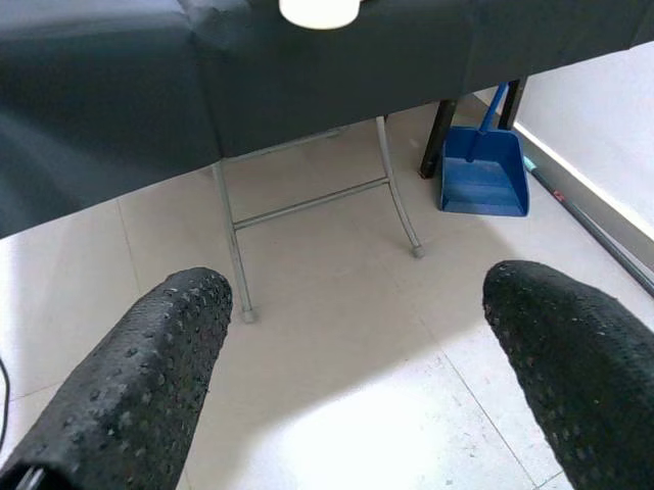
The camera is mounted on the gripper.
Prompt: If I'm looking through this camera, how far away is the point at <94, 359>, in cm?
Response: roughly 6.3 centimeters

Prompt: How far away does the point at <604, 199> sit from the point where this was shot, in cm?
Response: roughly 109.6 centimeters

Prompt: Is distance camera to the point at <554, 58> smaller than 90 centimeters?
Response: yes

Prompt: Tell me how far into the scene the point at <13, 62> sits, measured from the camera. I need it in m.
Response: roughly 0.246 meters

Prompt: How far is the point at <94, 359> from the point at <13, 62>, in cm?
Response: roughly 27.0 centimeters

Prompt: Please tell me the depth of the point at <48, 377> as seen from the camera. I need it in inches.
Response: roughly 31.6 inches

